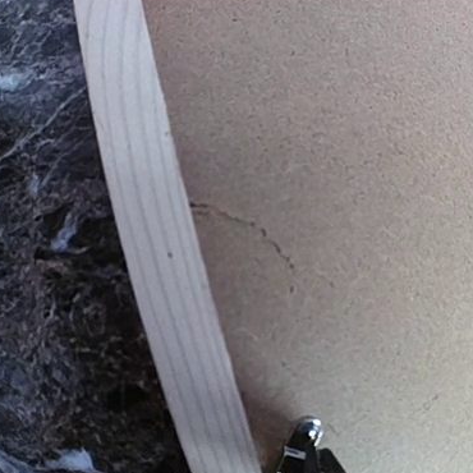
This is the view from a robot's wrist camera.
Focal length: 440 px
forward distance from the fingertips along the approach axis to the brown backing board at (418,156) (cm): 4.5
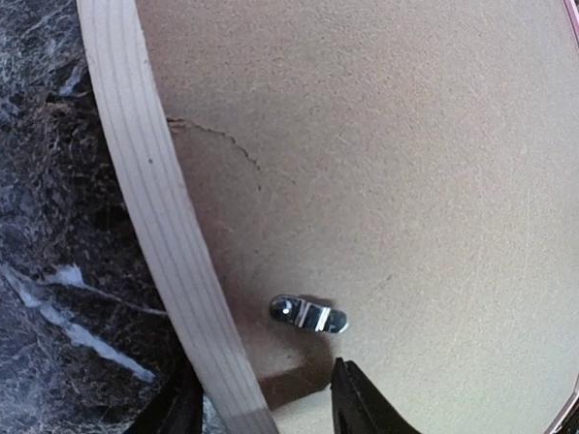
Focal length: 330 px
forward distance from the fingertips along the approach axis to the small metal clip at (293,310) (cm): 1.1
